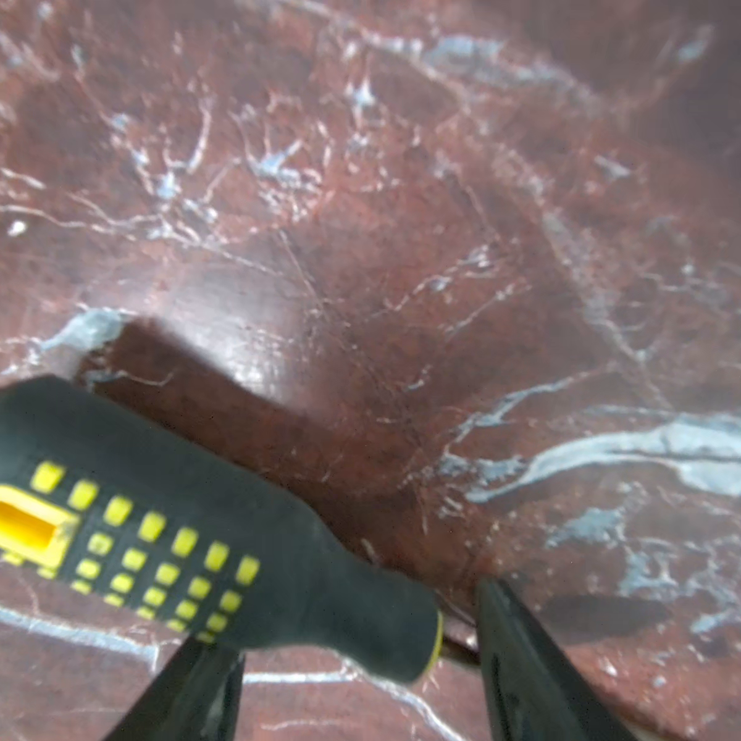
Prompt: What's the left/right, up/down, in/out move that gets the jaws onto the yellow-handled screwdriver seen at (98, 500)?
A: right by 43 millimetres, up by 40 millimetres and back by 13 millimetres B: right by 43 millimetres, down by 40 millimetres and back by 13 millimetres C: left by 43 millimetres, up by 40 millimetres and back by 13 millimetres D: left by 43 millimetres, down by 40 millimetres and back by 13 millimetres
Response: C

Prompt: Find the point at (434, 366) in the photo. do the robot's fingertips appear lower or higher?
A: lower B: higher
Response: A

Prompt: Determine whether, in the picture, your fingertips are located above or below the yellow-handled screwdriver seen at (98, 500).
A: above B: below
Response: B

